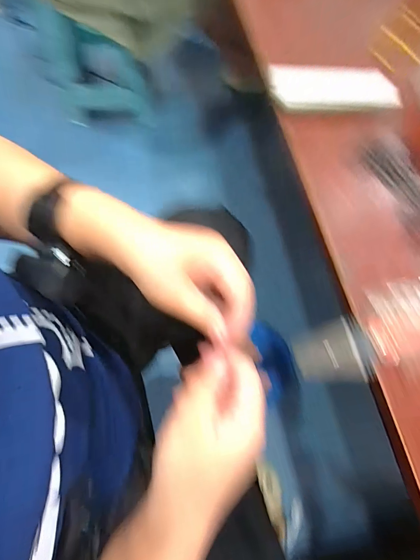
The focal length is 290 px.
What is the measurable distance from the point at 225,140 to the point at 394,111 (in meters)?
1.04

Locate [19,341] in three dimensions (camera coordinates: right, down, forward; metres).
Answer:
(-0.127, 0.041, 0.195)

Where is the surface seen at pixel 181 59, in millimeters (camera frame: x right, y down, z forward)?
(-103, -795, 1058)

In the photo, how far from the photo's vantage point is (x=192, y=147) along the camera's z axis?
4.349 ft

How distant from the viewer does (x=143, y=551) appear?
0.17m

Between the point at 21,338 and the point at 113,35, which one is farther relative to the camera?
the point at 113,35

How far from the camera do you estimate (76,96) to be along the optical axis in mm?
1167

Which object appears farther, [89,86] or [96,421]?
[89,86]

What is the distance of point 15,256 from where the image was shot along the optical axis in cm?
27.5

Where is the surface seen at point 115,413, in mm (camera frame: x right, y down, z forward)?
(-101, 143, 315)

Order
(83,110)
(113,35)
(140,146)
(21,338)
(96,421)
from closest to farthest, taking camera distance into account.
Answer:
(21,338) < (96,421) < (113,35) < (83,110) < (140,146)

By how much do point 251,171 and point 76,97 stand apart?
0.76m

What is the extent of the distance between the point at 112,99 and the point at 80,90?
12.0 centimetres

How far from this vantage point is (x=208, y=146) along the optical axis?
1.30 meters

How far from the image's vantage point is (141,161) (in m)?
1.38

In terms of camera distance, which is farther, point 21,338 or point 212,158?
point 212,158

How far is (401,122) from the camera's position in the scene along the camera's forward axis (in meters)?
0.33

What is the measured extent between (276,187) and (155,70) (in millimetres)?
627

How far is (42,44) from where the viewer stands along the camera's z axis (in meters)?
1.07

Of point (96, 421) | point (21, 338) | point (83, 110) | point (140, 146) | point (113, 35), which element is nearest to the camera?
point (21, 338)

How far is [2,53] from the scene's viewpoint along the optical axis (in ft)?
3.84

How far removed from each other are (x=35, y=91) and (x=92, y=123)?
0.23 metres

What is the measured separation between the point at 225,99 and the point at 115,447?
4.346ft
